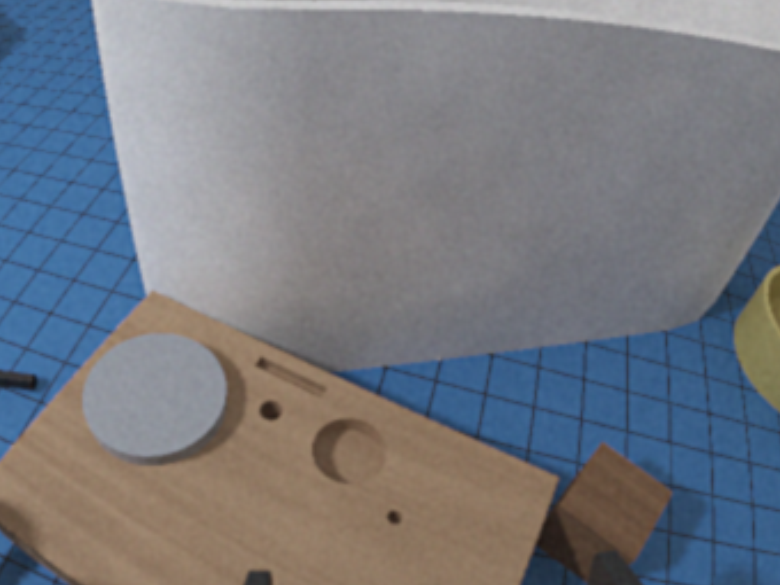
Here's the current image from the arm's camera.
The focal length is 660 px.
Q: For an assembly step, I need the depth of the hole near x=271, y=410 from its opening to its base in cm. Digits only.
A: 1.0
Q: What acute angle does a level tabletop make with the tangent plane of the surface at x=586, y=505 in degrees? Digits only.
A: 1
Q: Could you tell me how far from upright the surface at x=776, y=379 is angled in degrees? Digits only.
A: 0
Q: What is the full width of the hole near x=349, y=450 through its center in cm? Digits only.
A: 2.3
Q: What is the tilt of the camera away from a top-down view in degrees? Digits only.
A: 43
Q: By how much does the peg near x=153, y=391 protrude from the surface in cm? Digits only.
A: 0.6
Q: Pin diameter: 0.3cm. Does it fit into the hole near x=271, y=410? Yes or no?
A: yes
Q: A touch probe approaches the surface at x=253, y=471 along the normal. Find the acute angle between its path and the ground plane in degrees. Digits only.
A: 90
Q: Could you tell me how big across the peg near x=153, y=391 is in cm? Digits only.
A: 4.6
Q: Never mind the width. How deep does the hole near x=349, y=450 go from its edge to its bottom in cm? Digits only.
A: 0.7
